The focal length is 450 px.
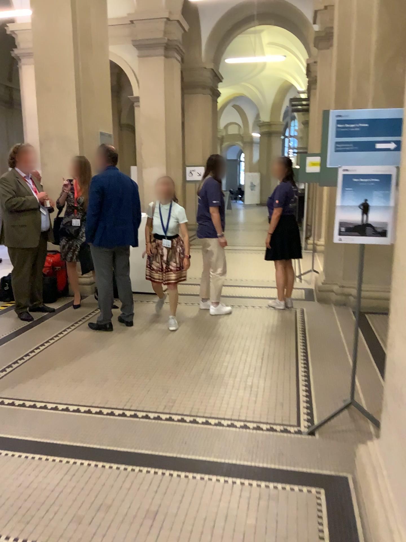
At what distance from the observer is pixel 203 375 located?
3.41 metres

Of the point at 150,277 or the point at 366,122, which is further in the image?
the point at 150,277

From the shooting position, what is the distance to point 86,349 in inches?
155

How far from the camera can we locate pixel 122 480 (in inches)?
86.8

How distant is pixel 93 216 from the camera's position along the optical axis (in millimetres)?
4207

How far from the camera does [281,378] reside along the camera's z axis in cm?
332

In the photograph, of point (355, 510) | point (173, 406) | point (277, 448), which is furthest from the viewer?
point (173, 406)

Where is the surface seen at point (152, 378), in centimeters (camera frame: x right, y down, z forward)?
(-37, 84, 334)

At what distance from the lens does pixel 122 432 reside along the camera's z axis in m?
2.63

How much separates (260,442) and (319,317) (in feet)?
8.06

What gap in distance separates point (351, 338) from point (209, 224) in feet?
5.93

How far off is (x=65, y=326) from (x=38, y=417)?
1.80 meters

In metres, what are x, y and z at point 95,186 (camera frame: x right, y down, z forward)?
(-0.99, -0.73, 4.18)

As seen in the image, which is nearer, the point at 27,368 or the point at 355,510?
the point at 355,510

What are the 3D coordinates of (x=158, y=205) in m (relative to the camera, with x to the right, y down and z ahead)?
(-0.43, -0.59, 4.50)

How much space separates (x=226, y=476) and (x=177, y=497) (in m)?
0.27

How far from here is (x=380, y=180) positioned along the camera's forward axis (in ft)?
7.88

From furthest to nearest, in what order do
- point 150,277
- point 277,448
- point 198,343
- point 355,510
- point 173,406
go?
point 150,277
point 198,343
point 173,406
point 277,448
point 355,510

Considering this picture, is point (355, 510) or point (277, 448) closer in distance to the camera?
point (355, 510)

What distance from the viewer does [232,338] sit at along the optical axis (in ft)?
13.7

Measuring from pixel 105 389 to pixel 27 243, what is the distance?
2.16 m

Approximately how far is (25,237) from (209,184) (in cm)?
197

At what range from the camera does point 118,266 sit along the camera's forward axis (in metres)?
4.50
